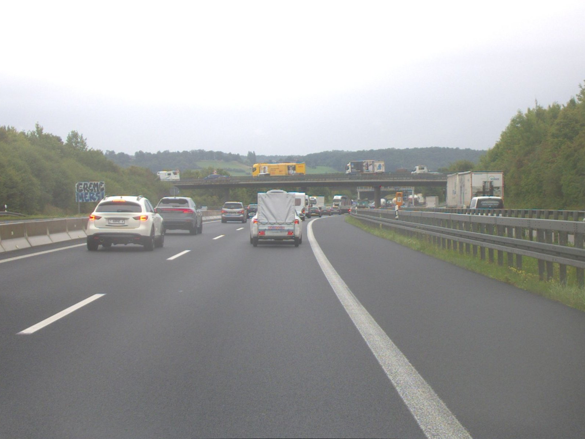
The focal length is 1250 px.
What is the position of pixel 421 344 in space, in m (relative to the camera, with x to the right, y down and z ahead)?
(1.38, 1.33, 13.50)

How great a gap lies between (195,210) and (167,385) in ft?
147

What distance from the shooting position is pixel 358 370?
1127 cm

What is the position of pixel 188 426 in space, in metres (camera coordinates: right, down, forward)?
(-0.70, 1.39, 8.46)

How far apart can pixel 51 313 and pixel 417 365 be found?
273 inches

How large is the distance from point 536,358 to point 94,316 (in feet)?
21.4

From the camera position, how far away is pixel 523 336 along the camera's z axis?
14.1m

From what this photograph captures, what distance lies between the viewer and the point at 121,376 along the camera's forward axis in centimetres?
1091

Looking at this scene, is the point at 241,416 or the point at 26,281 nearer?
the point at 241,416

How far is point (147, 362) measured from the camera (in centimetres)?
1183

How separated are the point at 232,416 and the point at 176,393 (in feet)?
3.66

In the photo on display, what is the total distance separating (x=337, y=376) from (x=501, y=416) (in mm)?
2277

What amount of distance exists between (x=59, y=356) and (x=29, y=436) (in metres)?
4.08

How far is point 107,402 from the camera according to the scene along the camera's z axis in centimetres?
964

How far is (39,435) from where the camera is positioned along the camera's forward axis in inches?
322

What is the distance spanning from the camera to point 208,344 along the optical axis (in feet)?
43.9

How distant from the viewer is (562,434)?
8.39 meters

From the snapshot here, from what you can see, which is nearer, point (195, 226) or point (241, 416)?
point (241, 416)

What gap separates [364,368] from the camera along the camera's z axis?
1148cm

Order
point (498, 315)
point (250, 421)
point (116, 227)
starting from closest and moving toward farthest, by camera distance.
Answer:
point (250, 421) → point (498, 315) → point (116, 227)

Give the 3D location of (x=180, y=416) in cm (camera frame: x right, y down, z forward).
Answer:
(-80, 139, 889)

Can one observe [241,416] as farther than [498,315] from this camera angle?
No

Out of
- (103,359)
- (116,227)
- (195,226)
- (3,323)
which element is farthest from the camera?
(195,226)
